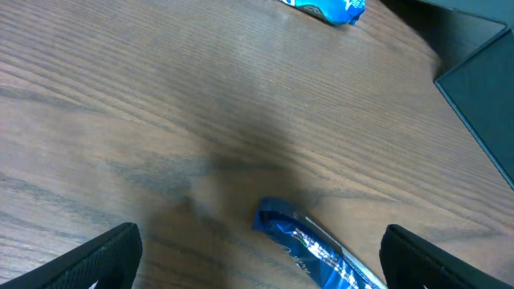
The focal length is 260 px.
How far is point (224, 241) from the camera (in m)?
0.185
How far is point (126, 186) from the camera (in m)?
0.183
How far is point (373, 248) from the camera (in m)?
0.209
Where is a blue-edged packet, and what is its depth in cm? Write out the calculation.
Position in the image: (322, 257)
Endpoints: (302, 269), (330, 236)
Size in pixels = √((330 - 302)² + (269 - 236)²) = 43 px
Physical size ≈ 3.2 cm
Distance from the camera = focal length · physical size / size in pixels = 260 · 3.2 / 43 = 19.3 cm
